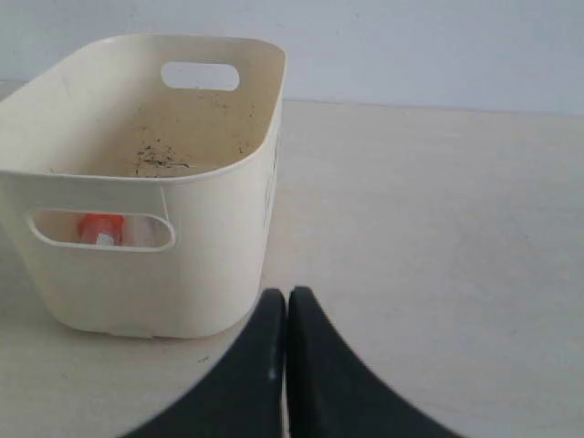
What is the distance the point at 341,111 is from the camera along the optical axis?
2.103ft

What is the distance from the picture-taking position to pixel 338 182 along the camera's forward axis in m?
0.487

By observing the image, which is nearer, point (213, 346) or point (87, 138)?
point (213, 346)

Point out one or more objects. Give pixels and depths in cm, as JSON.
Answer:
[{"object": "orange cap", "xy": [99, 227], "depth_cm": 39.3}]

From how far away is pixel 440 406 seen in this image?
0.280m

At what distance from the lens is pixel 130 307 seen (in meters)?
0.294

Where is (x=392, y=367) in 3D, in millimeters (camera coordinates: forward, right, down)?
(301, 68, 111)

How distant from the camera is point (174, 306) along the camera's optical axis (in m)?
0.287

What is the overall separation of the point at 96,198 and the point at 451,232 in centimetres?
31.2

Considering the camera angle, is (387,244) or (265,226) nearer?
(265,226)

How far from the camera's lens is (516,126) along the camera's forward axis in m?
0.608

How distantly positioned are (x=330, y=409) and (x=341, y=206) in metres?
0.389

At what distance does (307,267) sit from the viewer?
375 mm

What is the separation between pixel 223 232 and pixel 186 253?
0.024 metres

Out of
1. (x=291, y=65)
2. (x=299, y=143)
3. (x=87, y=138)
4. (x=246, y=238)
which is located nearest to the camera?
(x=246, y=238)

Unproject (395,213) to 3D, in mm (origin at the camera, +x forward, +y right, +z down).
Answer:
(442, 103, 13)

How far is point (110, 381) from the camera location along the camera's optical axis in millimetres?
288

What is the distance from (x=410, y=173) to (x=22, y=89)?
37.4cm
